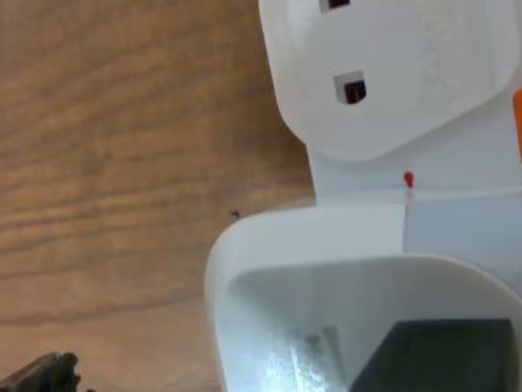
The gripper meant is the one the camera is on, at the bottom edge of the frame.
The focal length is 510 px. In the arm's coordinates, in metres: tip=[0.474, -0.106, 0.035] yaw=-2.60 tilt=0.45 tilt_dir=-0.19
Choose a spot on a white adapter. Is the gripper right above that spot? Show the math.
White adapter: at (450, 25)
Where the gripper would land: (310, 383)
Offset right in the picture ~ 0.022 m
Offset up in the picture ~ 0.066 m
Picture right, in the arm's axes = (cos(yaw), sin(yaw)) = (cos(-2.60), sin(-2.60)) = (-0.857, -0.516)
Picture up, in the arm's axes = (-sin(yaw), cos(yaw)) = (0.516, -0.857)
Move = offset right * picture right + offset up * picture up = 0.022 * (-0.857, -0.516) + 0.066 * (0.516, -0.857) = (0.015, -0.068) m
Target = tip + move = (0.474, -0.106) + (0.015, -0.068) = (0.489, -0.174) m
Length of the move = sqrt(0.015**2 + (-0.068)**2) = 0.070 m
Lined up (within 0.02 m)? 0.070 >= 0.02, so no
